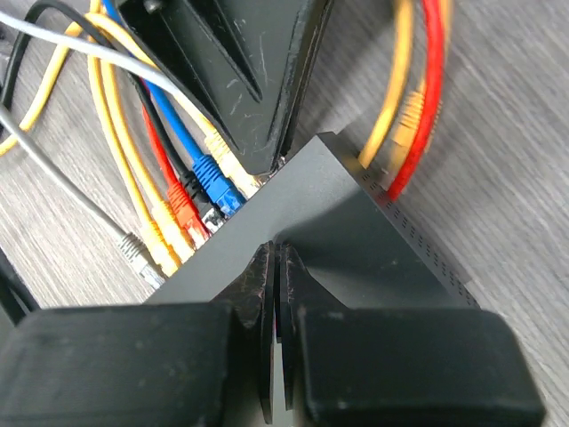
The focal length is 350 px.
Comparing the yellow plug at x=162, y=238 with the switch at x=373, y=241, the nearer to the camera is the switch.
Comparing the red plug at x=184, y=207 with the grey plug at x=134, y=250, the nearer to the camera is the red plug.
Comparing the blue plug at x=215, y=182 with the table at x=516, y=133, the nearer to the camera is the table.
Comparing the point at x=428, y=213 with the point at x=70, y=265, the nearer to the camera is the point at x=428, y=213.
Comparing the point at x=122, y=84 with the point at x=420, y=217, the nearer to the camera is the point at x=420, y=217.
